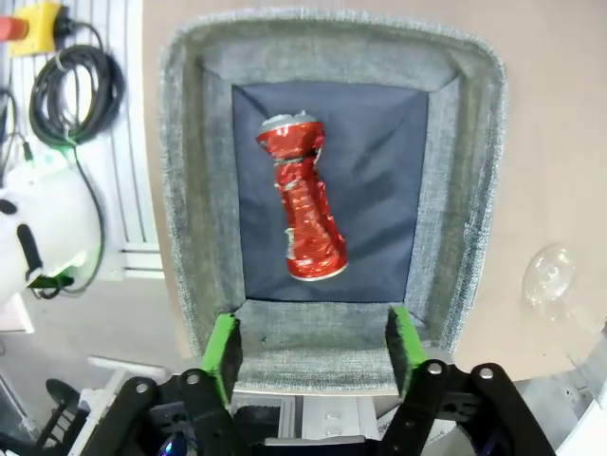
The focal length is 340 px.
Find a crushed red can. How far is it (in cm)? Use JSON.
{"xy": [302, 212], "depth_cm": 25.9}
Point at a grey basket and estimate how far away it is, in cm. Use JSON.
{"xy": [465, 142], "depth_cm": 24.5}
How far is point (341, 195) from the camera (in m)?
0.295
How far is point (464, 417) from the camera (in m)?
0.096
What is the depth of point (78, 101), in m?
0.382
